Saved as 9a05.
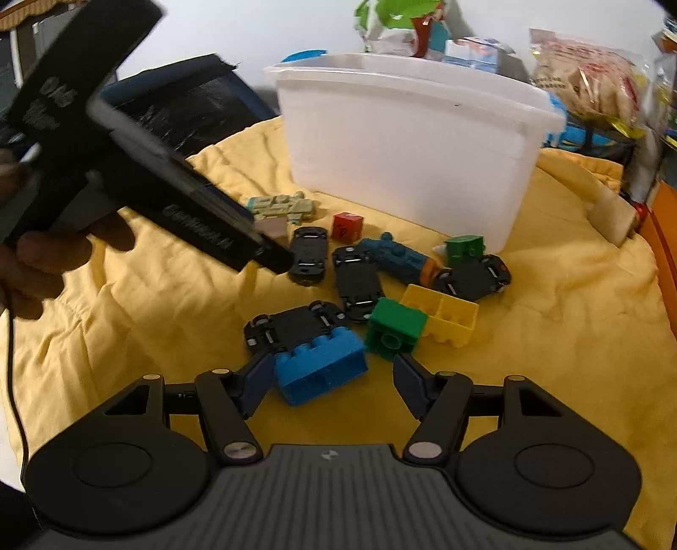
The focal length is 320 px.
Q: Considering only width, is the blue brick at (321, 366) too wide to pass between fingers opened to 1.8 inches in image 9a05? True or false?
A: False.
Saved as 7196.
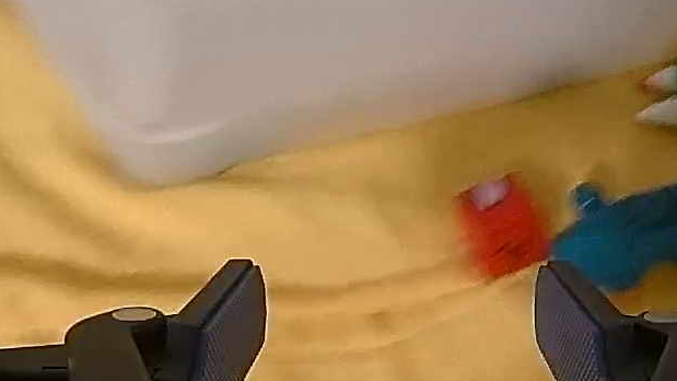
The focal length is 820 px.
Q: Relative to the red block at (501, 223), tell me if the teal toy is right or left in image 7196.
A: Right.
